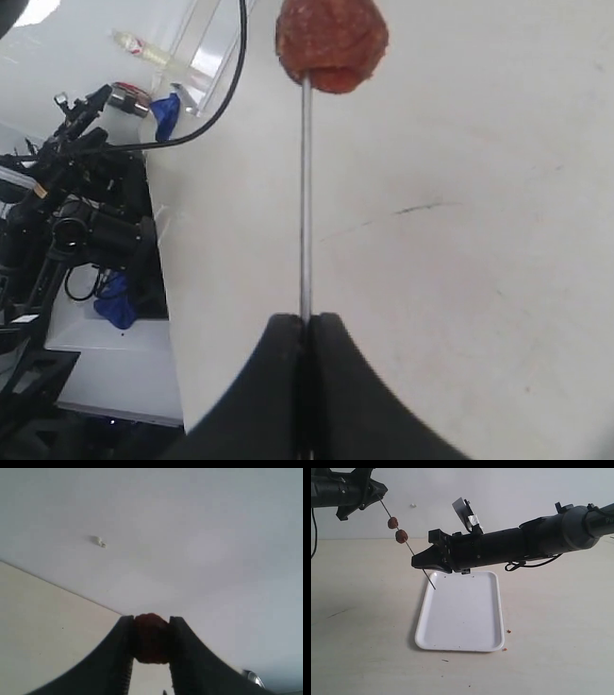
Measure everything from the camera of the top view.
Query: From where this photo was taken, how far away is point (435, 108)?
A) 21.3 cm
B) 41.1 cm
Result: B)
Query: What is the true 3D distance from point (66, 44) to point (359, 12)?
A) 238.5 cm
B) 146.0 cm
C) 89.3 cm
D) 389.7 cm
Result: A)
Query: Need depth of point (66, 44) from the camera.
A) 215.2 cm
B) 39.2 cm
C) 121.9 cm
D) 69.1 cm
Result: A)
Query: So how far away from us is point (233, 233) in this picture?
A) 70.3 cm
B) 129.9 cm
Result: A)
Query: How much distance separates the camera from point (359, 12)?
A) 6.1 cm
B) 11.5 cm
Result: B)
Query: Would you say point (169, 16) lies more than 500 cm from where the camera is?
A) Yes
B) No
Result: B)
